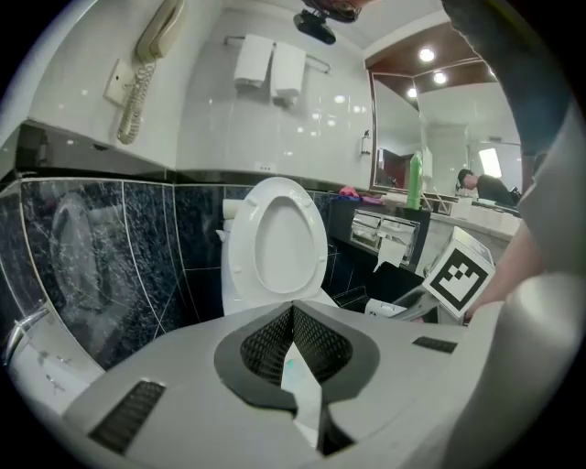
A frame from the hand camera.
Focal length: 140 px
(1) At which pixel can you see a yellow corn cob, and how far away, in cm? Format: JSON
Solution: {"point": null, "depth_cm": null}
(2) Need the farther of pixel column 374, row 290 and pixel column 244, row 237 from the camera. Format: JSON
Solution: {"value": "pixel column 374, row 290"}
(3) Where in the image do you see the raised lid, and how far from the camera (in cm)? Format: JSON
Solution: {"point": [277, 243], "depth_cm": 48}
